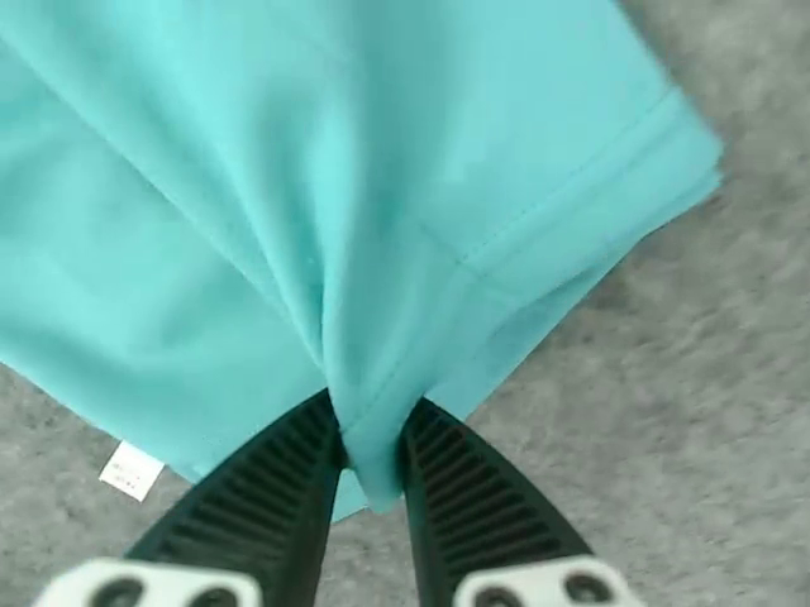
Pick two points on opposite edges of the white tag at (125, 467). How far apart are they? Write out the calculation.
Physical size ≈ 1.6 cm
Edge pixels: (110, 459), (152, 484)
Size in pixels = sqrt((152 - 110)^2 + (484 - 459)^2) = 49 px
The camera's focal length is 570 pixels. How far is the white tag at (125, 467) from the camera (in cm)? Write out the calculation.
Depth = focal length * physical size / size in pixels = 570 * 1.6 / 49 = 18.6 cm
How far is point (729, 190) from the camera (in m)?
0.141
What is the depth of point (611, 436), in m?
0.175
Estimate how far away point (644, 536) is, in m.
0.193
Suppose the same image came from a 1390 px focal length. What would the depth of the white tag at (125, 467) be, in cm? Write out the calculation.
Depth = focal length * physical size / size in pixels = 1390 * 1.6 / 49 = 45.4 cm
